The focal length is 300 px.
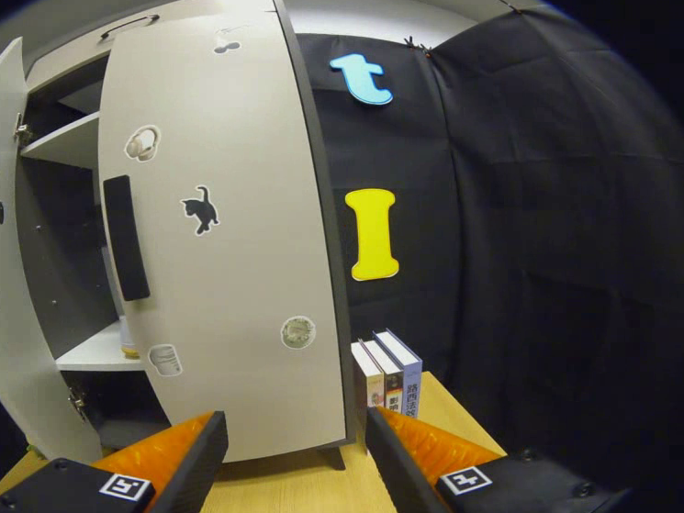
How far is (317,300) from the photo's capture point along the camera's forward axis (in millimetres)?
356

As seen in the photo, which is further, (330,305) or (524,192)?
(524,192)

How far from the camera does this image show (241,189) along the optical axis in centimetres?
31.1

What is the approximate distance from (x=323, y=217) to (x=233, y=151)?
140 mm

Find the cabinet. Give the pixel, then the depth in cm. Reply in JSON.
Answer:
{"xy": [85, 249], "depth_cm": 47.3}

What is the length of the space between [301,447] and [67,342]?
0.486 m

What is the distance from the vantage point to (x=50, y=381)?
251mm

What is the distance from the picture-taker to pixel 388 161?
898 mm

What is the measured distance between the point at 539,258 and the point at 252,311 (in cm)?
82.7

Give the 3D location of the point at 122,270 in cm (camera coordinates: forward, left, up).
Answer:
(23.0, 21.4, -1.0)

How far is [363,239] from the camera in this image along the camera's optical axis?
2.914ft

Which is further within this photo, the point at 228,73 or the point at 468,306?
the point at 468,306

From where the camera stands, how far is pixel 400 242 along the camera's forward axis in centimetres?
93.6

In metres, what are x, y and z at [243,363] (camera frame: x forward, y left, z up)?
(0.331, 0.121, -0.154)

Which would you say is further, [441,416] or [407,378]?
[441,416]

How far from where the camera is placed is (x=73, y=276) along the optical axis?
0.413 meters

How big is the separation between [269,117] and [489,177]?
2.658 feet

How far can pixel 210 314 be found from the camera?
312 mm
